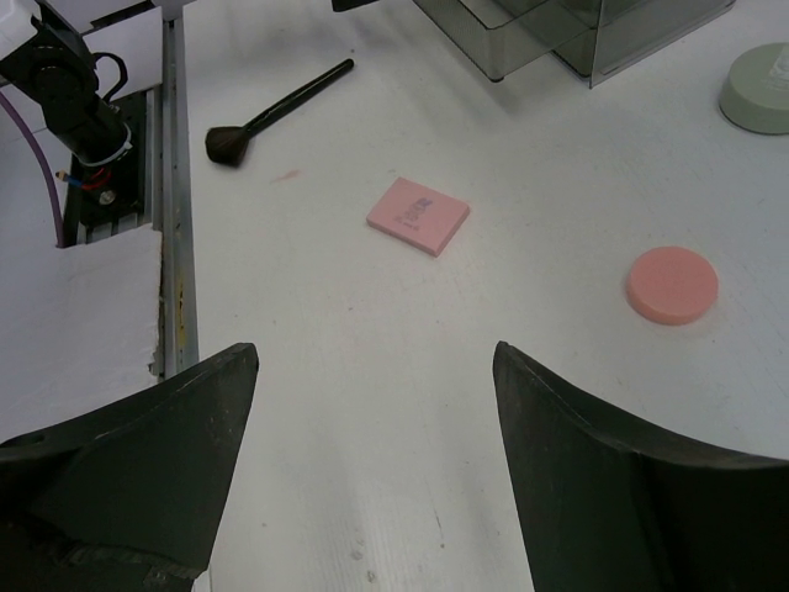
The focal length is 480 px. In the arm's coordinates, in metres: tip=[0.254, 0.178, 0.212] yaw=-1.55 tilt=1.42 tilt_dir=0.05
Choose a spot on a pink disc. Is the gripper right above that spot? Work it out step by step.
Pink disc: pixel (672, 283)
Spot straight below the gripper: (440, 477)
Gap right in the picture: about 0.164 m
Gap up in the picture: about 0.118 m
Picture right, in the arm's axes = (cos(yaw), sin(yaw)) = (cos(-1.55), sin(-1.55)) = (0.021, -1.000)
Picture up, in the arm's axes = (-sin(yaw), cos(yaw)) = (1.000, 0.021)
Move = gap right * picture right + gap up * picture up = 0.164 * (0.021, -1.000) + 0.118 * (1.000, 0.021) = (0.121, -0.162) m
Goal = tip + move = (0.254, 0.178) + (0.121, -0.162) = (0.375, 0.016) m
Length of the move = sqrt(0.121^2 + (-0.162)^2) = 0.202 m
Lined up (within 0.02 m)? 0.202 >= 0.02, so no
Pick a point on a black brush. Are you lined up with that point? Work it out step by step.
Black brush: pixel (226, 142)
Spot straight below the gripper: (440, 477)
Gap right in the picture: about -0.210 m
Gap up in the picture: about 0.335 m
Picture right, in the arm's axes = (cos(yaw), sin(yaw)) = (cos(-1.55), sin(-1.55)) = (0.021, -1.000)
Picture up, in the arm's axes = (-sin(yaw), cos(yaw)) = (1.000, 0.021)
Move = gap right * picture right + gap up * picture up = -0.210 * (0.021, -1.000) + 0.335 * (1.000, 0.021) = (0.331, 0.217) m
Goal = tip + move = (0.254, 0.178) + (0.331, 0.217) = (0.585, 0.395) m
Length of the move = sqrt(0.331^2 + 0.217^2) = 0.396 m
Lined up (within 0.02 m)? 0.396 >= 0.02, so no
